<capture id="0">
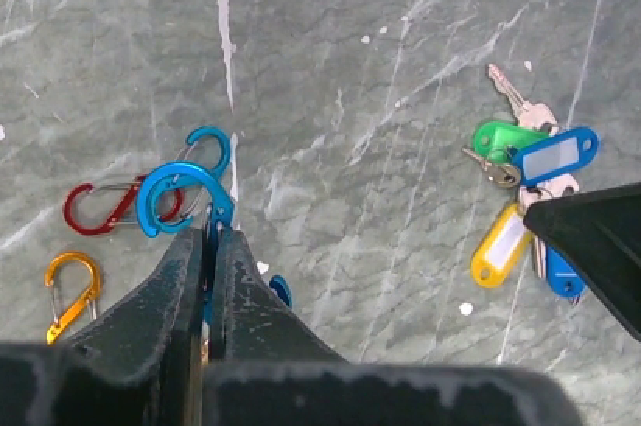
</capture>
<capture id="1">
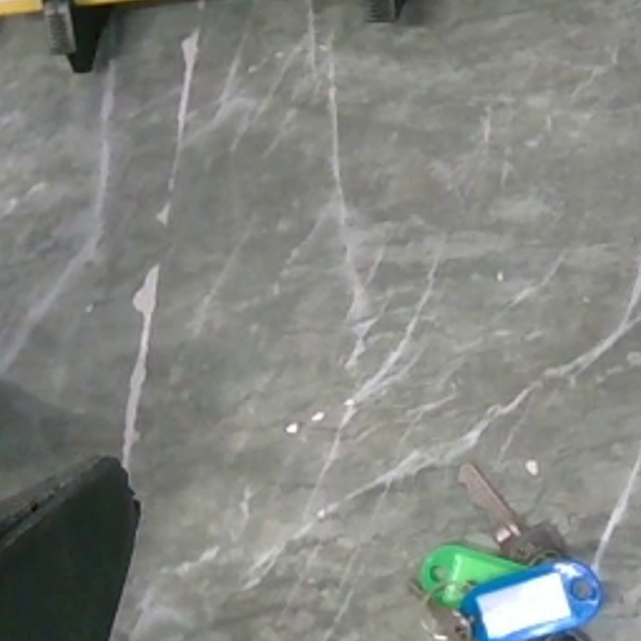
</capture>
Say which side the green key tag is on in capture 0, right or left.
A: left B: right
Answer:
B
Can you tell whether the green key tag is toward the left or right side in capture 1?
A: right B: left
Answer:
A
